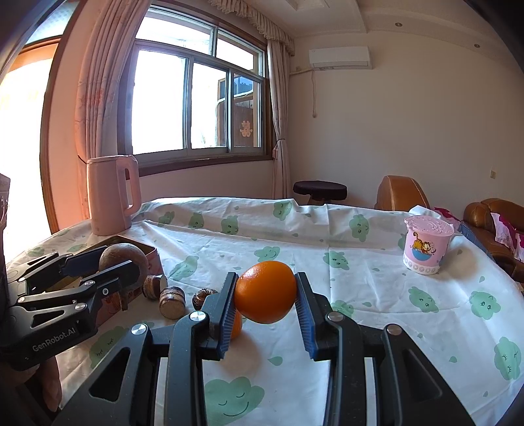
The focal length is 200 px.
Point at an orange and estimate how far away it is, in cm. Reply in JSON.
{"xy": [266, 289], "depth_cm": 9.6}
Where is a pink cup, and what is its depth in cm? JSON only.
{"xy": [428, 237], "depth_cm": 24.5}
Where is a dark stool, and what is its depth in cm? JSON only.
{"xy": [321, 191], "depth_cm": 195.7}
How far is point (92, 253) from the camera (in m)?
0.134
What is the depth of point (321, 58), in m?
1.776
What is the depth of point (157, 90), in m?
1.092
